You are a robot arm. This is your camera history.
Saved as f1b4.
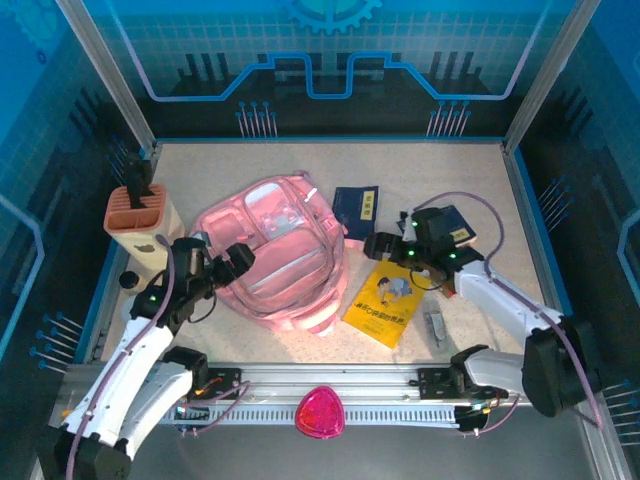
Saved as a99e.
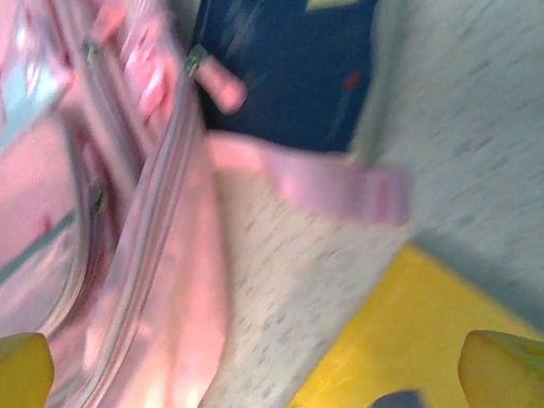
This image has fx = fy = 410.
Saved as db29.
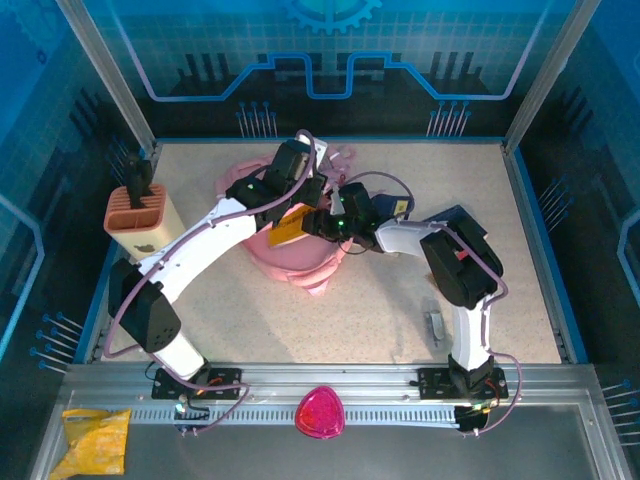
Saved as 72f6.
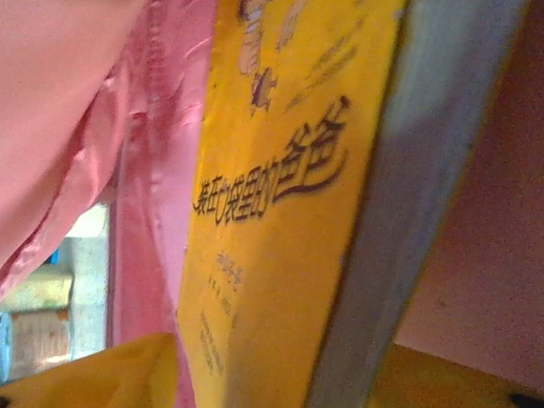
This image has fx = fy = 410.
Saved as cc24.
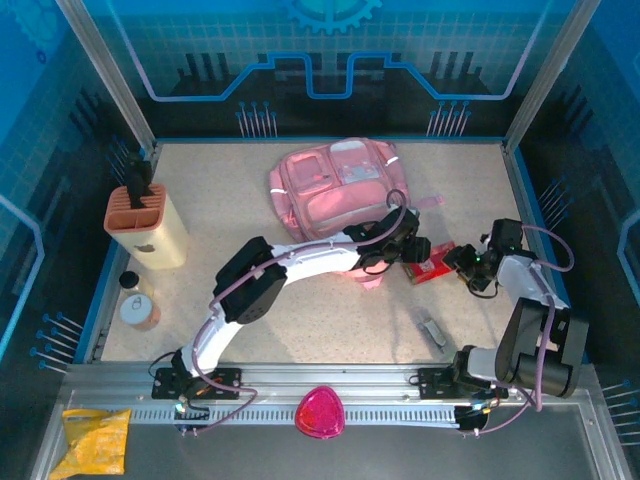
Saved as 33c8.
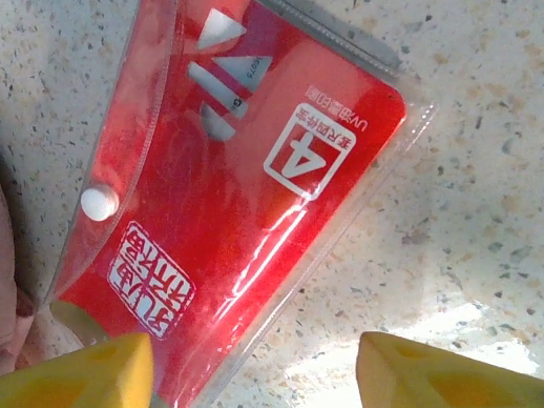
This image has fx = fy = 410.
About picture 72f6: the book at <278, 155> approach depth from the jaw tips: 1.3 cm
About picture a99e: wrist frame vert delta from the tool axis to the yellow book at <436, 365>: Down 5.7 cm
